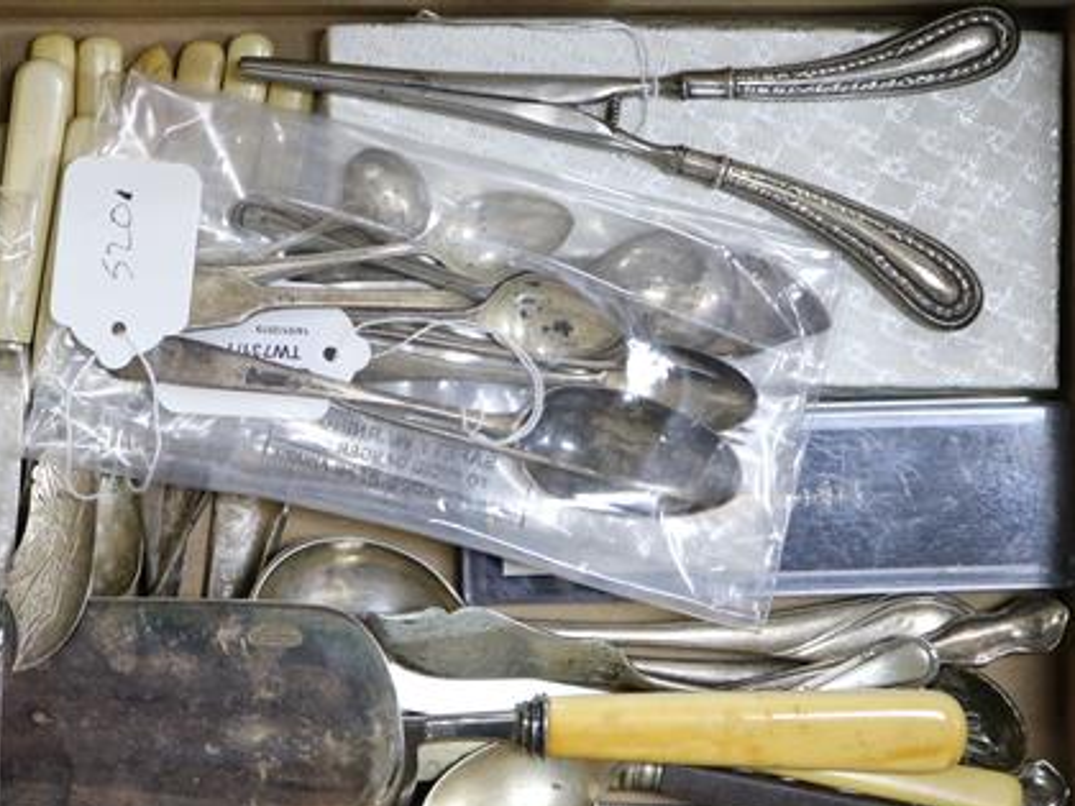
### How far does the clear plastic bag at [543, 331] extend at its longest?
approx. 21.0 cm

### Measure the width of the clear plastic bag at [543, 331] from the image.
approx. 10.4 cm

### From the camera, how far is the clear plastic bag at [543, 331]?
approx. 72.4 cm

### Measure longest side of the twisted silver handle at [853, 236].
approx. 9.9 cm

